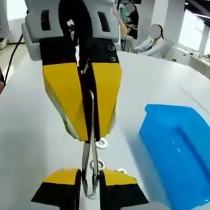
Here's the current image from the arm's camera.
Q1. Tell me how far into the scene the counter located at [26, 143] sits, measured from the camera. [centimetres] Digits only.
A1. 16.9

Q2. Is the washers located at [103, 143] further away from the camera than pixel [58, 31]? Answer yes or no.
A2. Yes

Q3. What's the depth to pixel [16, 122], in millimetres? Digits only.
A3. 196

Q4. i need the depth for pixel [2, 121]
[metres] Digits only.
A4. 0.188

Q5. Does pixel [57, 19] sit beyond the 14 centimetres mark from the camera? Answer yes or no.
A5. No

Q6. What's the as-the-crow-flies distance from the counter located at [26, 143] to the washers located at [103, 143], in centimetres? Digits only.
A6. 11.0

